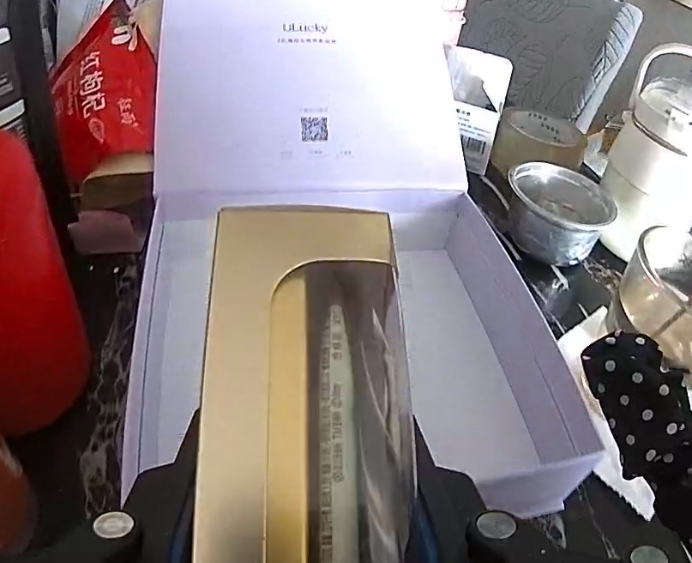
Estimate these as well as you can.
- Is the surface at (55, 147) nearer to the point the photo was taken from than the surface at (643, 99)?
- yes
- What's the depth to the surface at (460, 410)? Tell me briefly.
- About 11.9 inches.
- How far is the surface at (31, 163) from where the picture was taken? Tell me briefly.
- Approximately 8.4 inches.
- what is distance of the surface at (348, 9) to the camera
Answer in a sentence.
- The surface at (348, 9) sits about 15.1 inches away.
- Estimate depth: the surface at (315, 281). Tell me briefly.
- Roughly 3.9 inches.
